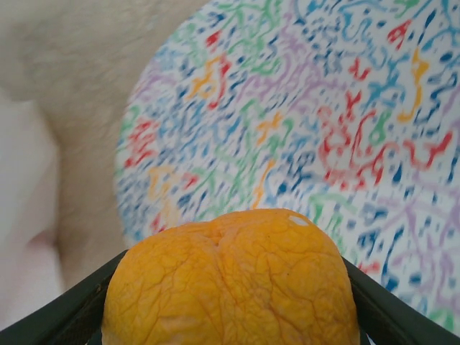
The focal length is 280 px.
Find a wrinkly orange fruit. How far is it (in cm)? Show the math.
Location: (256, 276)
Edges: (113, 277), (347, 277)
Apparent size = 347 - 113 = 234 px
Physical size ~ 5.9 cm
Distance from the camera = focal length * physical size / apparent size = 280 * 5.9 / 234 = 7.1 cm
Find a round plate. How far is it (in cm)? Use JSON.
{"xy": [313, 108], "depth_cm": 17.9}
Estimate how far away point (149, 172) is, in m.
0.219
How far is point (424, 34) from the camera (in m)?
0.158
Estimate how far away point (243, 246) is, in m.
0.069
